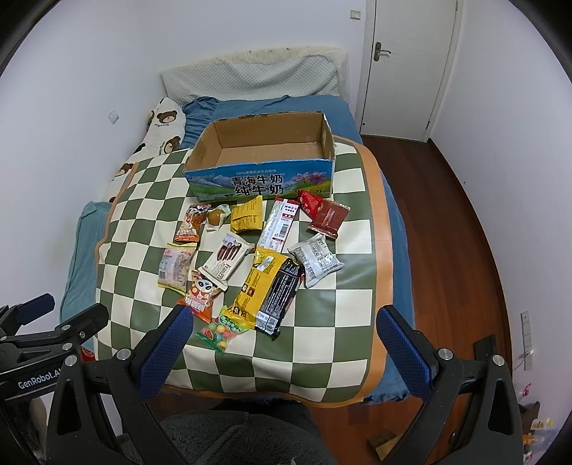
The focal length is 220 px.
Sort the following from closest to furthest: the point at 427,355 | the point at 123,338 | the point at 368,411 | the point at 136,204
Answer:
the point at 427,355 → the point at 123,338 → the point at 136,204 → the point at 368,411

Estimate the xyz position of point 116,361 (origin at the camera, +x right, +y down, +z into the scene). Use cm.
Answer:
(-7.3, 5.1, 6.3)

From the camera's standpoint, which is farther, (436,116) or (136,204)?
(436,116)

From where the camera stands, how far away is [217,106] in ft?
4.616

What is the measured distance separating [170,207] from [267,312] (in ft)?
1.264

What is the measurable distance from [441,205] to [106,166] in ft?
7.648

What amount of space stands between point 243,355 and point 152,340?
0.371 metres

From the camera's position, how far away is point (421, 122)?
64.28 inches

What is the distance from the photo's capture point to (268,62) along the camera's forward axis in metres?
1.218

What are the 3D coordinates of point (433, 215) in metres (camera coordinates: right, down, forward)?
(1.090, -0.200, 1.372)

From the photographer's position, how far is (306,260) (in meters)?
0.430

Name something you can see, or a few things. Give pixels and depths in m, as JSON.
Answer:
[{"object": "open cardboard milk box", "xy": [260, 179], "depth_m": 0.451}, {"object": "green-and-white checkered mat", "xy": [143, 228], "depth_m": 0.518}, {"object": "blue sheet", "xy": [397, 228], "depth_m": 0.471}]

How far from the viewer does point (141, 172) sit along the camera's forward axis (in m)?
0.623

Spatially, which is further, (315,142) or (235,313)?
(315,142)

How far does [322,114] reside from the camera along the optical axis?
1.718ft

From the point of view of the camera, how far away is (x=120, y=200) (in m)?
0.580

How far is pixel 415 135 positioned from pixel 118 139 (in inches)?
99.89

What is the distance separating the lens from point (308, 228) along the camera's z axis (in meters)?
0.483
